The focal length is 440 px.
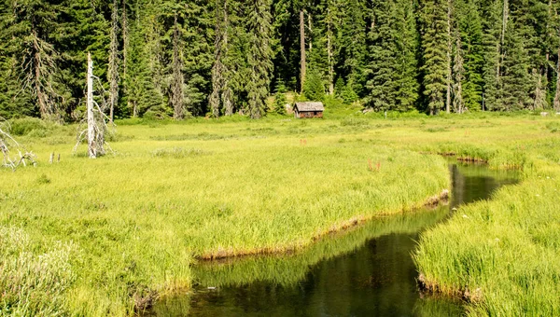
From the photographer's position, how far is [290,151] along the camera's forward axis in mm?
30547

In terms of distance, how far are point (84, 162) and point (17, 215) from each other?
13.2m

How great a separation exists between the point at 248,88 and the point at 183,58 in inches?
418

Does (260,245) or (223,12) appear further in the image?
(223,12)

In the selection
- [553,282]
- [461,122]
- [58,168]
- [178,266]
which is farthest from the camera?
[461,122]

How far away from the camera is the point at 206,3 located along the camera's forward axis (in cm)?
7881

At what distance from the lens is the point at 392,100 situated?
74625mm

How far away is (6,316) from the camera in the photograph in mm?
6359

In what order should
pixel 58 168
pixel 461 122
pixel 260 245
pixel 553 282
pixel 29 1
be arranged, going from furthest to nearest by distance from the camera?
1. pixel 461 122
2. pixel 29 1
3. pixel 58 168
4. pixel 260 245
5. pixel 553 282

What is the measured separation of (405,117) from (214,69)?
31708 mm

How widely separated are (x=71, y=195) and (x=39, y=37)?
46644 mm

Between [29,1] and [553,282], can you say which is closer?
[553,282]

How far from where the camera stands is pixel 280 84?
78.2 m

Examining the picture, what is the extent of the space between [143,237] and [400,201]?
11.2m

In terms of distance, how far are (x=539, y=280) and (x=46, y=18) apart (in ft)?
196

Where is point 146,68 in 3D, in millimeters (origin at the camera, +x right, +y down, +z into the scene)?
(-20976, -14106, 68875)

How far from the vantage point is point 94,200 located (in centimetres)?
1551

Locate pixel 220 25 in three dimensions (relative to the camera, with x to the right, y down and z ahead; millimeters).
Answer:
(-9754, -21889, 72375)

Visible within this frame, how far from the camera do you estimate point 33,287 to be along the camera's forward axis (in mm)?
7645

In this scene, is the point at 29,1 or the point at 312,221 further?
the point at 29,1

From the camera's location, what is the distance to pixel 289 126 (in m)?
57.2

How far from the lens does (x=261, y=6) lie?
2694 inches

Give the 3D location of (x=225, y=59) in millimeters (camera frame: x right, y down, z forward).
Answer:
(-8707, -15850, 70125)
